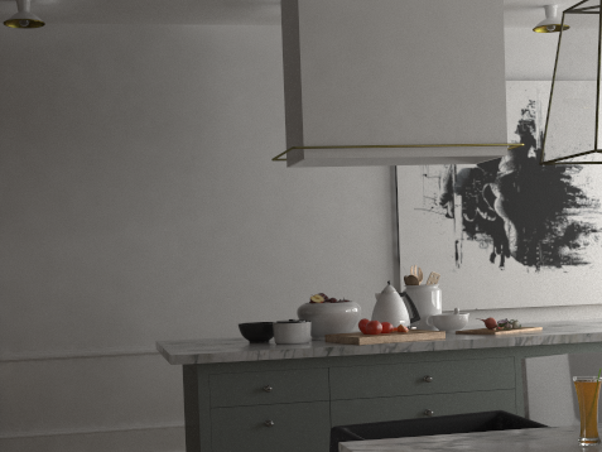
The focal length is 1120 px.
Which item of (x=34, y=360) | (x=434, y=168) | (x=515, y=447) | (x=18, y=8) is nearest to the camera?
(x=515, y=447)

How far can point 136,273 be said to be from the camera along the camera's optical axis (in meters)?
6.11

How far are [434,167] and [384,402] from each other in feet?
7.48

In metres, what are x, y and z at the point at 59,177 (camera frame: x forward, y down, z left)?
(6.05, -0.26, 1.29)

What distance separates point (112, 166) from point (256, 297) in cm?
106

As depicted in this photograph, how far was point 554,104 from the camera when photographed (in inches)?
106

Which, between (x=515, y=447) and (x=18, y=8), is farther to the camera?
(x=18, y=8)

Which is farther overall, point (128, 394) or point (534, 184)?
point (534, 184)

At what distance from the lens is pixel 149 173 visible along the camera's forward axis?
6.15 m

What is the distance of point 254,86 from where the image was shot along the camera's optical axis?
627 cm

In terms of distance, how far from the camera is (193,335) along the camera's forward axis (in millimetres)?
6153

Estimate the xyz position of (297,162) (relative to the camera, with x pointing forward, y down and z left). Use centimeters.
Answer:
(484, -27, 2)

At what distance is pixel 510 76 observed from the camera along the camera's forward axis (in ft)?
21.5

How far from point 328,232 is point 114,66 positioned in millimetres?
1481

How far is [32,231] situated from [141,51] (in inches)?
44.9

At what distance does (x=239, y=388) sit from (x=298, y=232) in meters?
2.07

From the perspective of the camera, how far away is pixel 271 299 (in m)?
6.24

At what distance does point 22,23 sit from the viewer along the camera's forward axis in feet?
18.1

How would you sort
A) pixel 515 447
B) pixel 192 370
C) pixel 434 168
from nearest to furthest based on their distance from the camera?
pixel 515 447, pixel 192 370, pixel 434 168

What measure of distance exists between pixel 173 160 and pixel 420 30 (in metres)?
1.88

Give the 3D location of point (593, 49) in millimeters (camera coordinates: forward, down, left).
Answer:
(2506, -390, -652)

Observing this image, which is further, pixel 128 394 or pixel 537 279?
pixel 537 279

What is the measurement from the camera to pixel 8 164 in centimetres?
601
